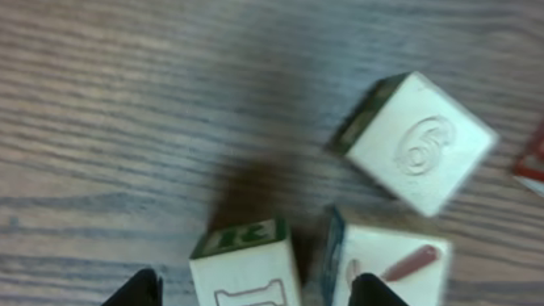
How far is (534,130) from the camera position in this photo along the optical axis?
5.72 inches

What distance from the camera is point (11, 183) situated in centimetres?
15.1

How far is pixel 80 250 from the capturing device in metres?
0.154

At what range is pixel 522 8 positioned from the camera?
0.141 m

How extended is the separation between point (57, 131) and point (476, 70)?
14.7 cm

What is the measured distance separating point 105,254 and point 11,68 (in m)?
0.074

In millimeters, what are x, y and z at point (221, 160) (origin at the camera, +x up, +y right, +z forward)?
(-3, -18, 149)

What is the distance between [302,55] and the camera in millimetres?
145

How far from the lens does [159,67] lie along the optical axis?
146 mm

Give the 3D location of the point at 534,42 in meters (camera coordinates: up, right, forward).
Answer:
(0.037, 0.088, 0.142)

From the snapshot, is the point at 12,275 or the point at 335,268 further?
the point at 12,275

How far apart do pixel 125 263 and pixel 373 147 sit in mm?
97

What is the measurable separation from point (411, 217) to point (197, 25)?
9.8 cm

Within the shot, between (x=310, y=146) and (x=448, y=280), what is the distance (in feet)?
0.223

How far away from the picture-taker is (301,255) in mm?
152

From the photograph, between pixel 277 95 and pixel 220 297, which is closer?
pixel 220 297

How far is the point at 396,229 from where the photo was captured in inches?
4.90

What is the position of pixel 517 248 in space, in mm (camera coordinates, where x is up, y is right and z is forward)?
(-33, 85, 150)

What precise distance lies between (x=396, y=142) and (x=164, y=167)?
0.079 meters

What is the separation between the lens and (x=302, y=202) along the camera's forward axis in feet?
0.492

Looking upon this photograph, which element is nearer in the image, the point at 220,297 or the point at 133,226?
the point at 220,297
